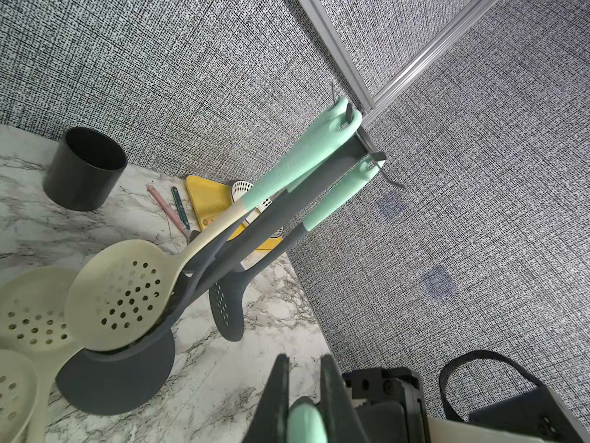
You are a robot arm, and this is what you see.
- Camera distance of the spot at 464,298?
- From the viewpoint of this photo, the spot at 464,298 is 0.590m away.
- Tell me the distance from the viewpoint to the spot at 558,352.
- The camera depth at the spot at 558,352 is 0.492m.
- Tell which is farther away: the spot at 36,131 or the spot at 412,241.
- Between the spot at 412,241 and the spot at 36,131, the one that lies farther from the camera is the spot at 412,241.
- Find the distance between the spot at 36,131 and the spot at 412,241.
- The segment joining the spot at 36,131 and the spot at 412,241 has a length of 0.825m.
- Which would the camera see as farther away: the spot at 388,210 or the spot at 46,293?
- Between the spot at 388,210 and the spot at 46,293, the greater distance from the camera belongs to the spot at 388,210.
- How much distance separates the camera from the spot at 93,141?
- The spot at 93,141 appears at a camera distance of 0.402m.
- Calculate the distance from the spot at 558,352 to the spot at 46,293.
- The 3D distance between the spot at 558,352 and the spot at 46,293 comes to 0.884m.
